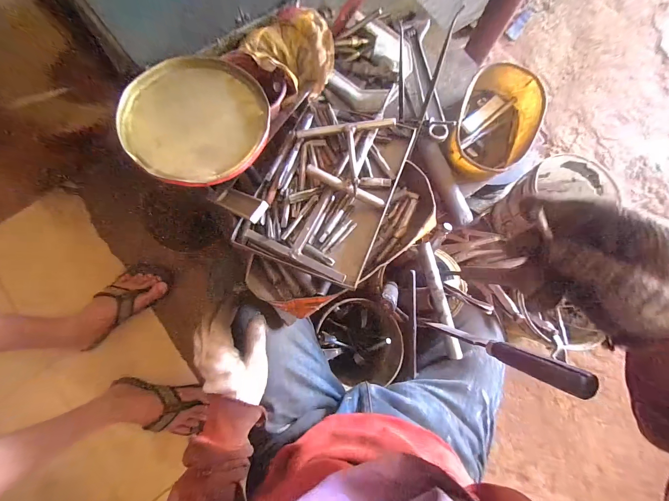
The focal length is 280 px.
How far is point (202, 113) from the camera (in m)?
0.377
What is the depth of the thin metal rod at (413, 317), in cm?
47.4
